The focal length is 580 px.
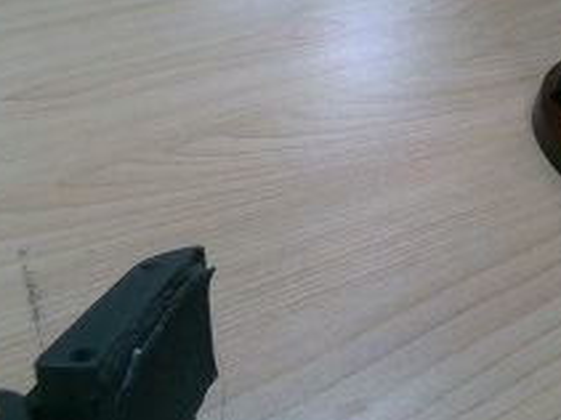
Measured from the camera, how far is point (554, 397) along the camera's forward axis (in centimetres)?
16.6

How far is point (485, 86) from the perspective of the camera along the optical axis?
0.866 ft

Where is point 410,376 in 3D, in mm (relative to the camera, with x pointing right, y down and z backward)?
(40, 51, -172)

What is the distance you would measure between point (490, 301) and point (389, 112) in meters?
0.099

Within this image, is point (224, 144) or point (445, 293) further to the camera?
point (224, 144)

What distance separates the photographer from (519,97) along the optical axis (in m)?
0.260

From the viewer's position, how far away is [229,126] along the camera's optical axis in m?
0.244

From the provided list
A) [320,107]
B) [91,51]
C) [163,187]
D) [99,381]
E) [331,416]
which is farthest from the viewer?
[91,51]

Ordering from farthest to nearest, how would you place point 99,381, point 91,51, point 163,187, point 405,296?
point 91,51, point 163,187, point 405,296, point 99,381

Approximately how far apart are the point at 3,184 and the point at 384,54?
17.2 centimetres

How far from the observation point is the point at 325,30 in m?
0.289

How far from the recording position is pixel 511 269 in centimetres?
19.8

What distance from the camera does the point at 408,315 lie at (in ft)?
0.610

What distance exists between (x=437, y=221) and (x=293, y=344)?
0.241ft

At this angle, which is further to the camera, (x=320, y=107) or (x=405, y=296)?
(x=320, y=107)

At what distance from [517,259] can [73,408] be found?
172mm

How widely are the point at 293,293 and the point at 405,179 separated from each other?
0.069 meters

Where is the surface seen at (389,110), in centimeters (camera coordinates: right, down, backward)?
(4.8, -4.4, -25.2)

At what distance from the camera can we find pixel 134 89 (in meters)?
0.258

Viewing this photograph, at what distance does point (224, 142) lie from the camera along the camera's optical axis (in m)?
0.238

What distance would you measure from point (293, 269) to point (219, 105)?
0.089 meters

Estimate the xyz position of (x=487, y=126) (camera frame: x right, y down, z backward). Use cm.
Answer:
(9.1, -3.7, -24.7)

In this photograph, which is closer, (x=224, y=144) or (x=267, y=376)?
(x=267, y=376)
